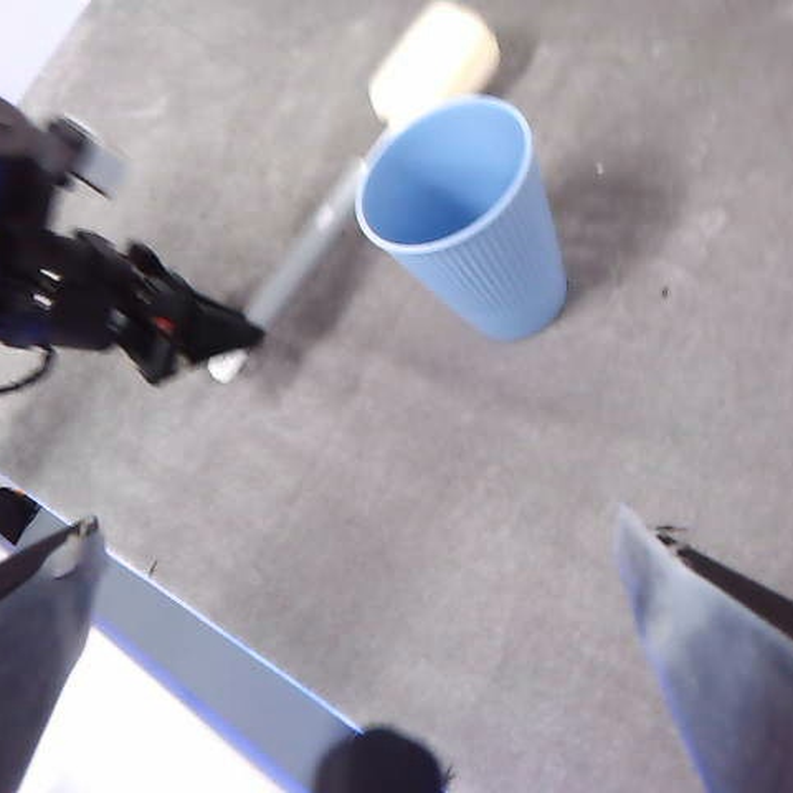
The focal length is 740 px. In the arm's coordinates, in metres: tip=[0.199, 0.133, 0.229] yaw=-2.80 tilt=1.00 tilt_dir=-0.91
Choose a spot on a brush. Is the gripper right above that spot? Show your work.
Brush: at (309, 255)
Spot straight below the gripper: (604, 719)
Error right in the image ≈ -0.141 m
Error up in the image ≈ 0.288 m
Image right, in the arm's axes = (cos(yaw), sin(yaw)) = (cos(-2.80), sin(-2.80)) = (-0.942, -0.335)
Image up, in the arm's axes = (-sin(yaw), cos(yaw)) = (0.335, -0.942)
Move = error right × image right + error up × image up = -0.141 × (-0.942, -0.335) + 0.288 × (0.335, -0.942) = (0.229, -0.224) m
Goal = tip + move = (0.199, 0.133) + (0.229, -0.224) = (0.428, -0.091) m
Distance to move = √(0.229² + (-0.224)²) = 0.320 m
Lined up (within 0.02 m)? 0.320 ≥ 0.02, so no
